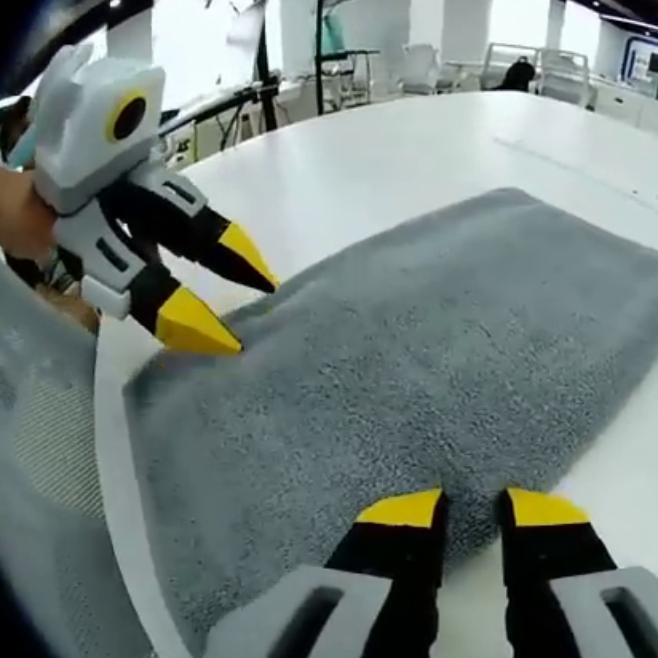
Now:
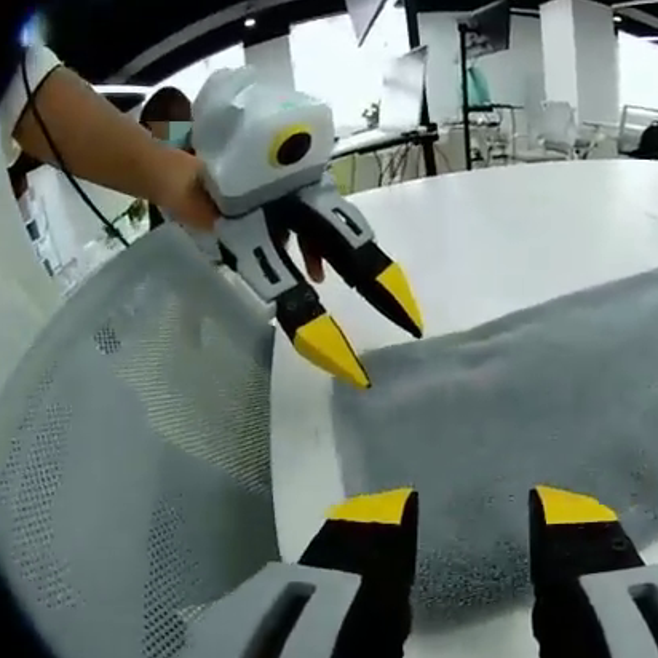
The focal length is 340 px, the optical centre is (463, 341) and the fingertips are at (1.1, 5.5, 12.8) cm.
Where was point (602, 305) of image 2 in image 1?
[426, 236]
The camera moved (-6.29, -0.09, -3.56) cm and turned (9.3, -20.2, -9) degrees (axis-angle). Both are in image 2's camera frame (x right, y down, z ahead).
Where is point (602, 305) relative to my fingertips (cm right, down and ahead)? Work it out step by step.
In image 1: (426, 236)
Lens distortion: too large to triangulate
Depth by eye ~ 29.5 cm
Right of the camera ~ 12.9 cm
Down from the camera ~ -3.3 cm
Offset = (right, down, depth) - fingertips = (12.9, -3.3, 29.5) - (1.1, 5.5, 12.8) = (11.8, -8.8, 16.7) cm
If I closed now, would that point be between the fingertips? no
